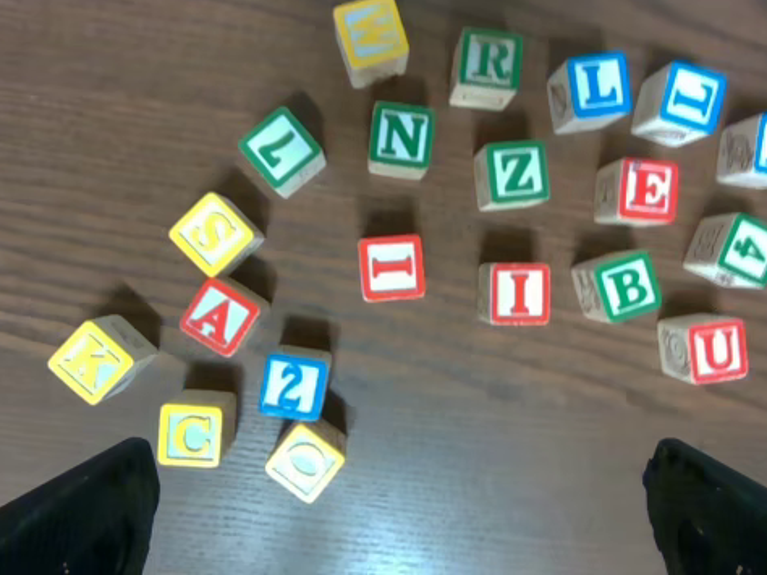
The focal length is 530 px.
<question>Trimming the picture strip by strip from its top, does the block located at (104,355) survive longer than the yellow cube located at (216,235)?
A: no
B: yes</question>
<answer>B</answer>
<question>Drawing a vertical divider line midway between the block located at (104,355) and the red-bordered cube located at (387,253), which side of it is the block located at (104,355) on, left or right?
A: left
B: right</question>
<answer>A</answer>
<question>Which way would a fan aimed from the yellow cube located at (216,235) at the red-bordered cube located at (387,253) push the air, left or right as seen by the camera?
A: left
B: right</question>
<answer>B</answer>
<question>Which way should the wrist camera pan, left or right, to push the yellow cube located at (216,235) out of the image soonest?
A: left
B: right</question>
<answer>B</answer>
